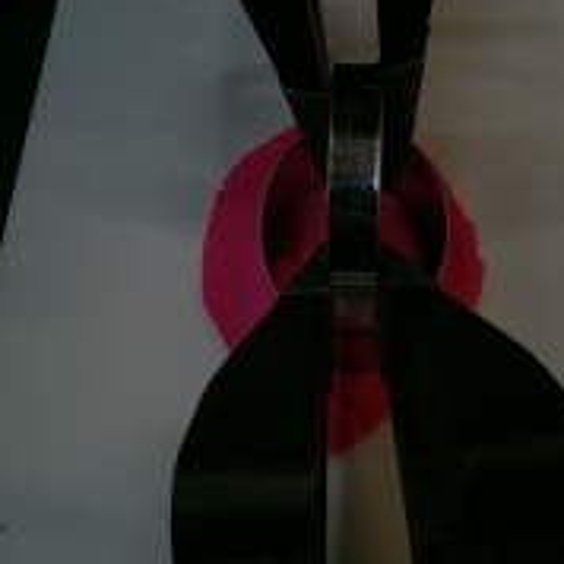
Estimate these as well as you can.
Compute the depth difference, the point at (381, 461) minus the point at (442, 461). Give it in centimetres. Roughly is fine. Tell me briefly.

My estimate is 6 centimeters.

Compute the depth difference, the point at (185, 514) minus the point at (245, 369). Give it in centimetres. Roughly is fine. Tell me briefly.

My estimate is -2 centimeters.

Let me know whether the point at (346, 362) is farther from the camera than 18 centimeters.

Nope

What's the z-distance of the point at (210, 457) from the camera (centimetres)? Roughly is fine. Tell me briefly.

Around 8 centimeters.

